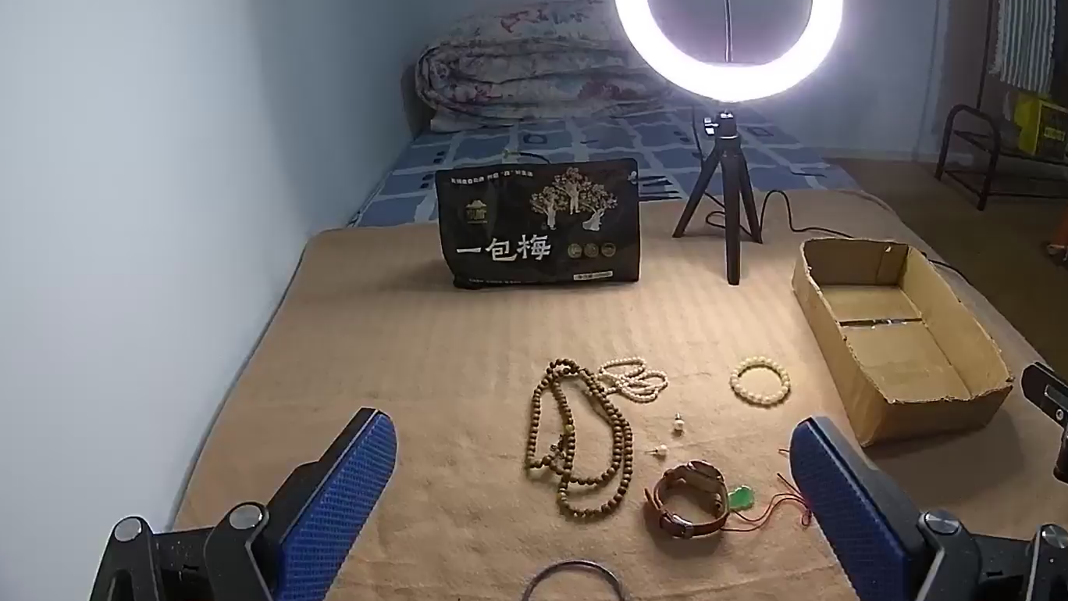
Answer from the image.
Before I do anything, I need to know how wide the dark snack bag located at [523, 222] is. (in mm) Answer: 143 mm.
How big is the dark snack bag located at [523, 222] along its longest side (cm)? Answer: 23.6 cm.
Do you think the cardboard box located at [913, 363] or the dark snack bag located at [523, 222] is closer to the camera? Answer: The cardboard box.
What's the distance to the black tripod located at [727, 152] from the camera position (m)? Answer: 0.560 m.
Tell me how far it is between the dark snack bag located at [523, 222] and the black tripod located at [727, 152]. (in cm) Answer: 26.2 cm.
